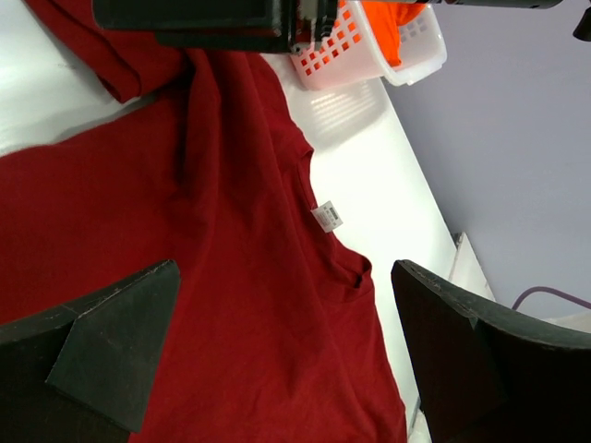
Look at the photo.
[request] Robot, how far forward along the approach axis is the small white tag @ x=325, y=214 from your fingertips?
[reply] 138 millimeters
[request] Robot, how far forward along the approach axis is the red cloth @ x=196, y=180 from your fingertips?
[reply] 94 millimeters
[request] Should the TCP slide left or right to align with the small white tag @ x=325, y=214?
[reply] Right
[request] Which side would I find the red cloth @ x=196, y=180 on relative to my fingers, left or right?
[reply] Left
